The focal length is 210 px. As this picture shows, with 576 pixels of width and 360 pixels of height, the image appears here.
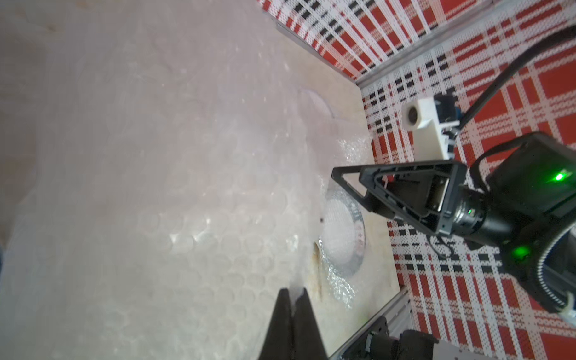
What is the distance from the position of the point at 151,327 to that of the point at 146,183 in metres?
0.160

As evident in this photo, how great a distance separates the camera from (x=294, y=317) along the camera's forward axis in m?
0.076

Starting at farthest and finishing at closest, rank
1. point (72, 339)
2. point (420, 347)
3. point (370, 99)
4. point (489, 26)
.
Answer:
point (370, 99) > point (489, 26) > point (420, 347) > point (72, 339)

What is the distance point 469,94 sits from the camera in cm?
64.2

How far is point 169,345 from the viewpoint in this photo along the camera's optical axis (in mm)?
254

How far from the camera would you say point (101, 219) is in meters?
0.239

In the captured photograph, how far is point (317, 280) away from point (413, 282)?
1.553ft

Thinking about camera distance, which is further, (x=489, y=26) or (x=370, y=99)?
(x=370, y=99)

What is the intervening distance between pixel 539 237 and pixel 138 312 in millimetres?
440

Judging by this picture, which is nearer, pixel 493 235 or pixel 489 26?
pixel 493 235

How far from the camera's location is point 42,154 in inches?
8.68

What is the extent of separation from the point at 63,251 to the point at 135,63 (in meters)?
0.236

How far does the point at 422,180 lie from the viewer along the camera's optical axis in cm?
20.4

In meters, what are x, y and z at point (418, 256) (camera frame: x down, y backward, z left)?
(0.242, -0.712, -0.442)

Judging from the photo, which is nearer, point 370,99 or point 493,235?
point 493,235

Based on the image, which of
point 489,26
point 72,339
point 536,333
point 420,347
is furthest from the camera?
point 489,26

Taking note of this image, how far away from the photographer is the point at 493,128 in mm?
599

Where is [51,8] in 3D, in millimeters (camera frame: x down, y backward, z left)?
(-190, -253, 280)

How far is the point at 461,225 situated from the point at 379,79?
0.763 m

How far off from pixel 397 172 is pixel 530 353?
71.8 cm

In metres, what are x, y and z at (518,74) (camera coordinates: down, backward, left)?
(-0.269, -0.569, -0.627)

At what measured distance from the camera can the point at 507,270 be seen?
9.35 inches

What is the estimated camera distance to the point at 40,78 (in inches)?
9.16
